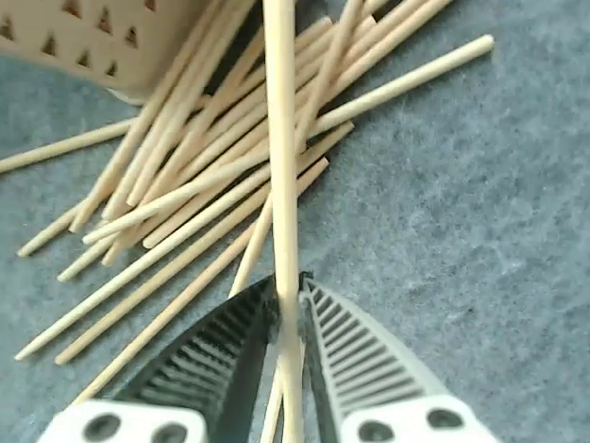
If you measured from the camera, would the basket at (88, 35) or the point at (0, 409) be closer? The basket at (88, 35)
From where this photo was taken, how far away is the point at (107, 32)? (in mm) ~153 millimetres
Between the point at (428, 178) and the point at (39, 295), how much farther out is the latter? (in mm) ~51 millimetres
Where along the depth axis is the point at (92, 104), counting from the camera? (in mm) ~207 millimetres
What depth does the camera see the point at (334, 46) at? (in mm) ~172 millimetres
